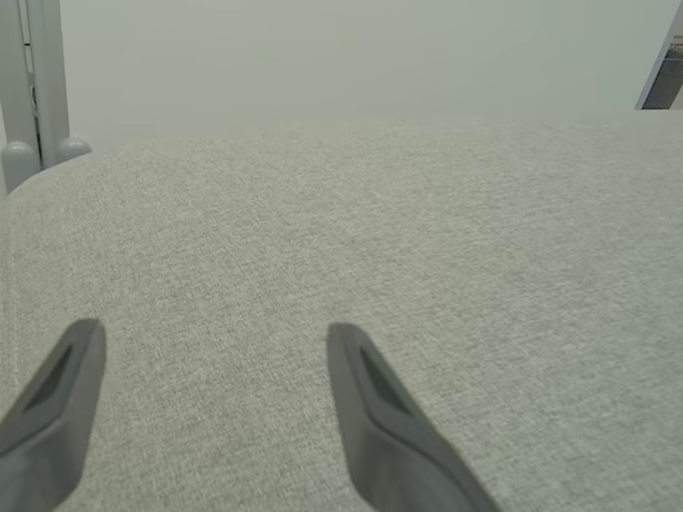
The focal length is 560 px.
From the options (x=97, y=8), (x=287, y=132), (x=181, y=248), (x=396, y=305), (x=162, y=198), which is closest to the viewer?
(x=396, y=305)

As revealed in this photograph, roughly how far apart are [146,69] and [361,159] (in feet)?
1.39

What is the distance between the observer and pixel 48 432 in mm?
74

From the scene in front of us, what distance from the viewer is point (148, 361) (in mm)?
175

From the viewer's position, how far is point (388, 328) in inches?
7.73

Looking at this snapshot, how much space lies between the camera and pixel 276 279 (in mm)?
213

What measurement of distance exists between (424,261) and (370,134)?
15.5 centimetres

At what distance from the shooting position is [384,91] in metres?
0.82

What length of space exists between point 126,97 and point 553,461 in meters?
0.62

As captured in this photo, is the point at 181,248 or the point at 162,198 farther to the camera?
the point at 162,198

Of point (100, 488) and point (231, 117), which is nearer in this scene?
point (100, 488)

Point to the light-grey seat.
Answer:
(490, 337)

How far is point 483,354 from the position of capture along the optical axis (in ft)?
0.63

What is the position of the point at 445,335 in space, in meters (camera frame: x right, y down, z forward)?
(0.033, 0.026, 0.197)

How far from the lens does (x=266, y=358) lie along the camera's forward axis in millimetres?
178

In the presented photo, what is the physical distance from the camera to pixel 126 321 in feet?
0.63

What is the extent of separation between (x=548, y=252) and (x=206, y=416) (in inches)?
6.23

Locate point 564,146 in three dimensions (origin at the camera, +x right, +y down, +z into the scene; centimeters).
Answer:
(12.6, -6.4, 37.4)
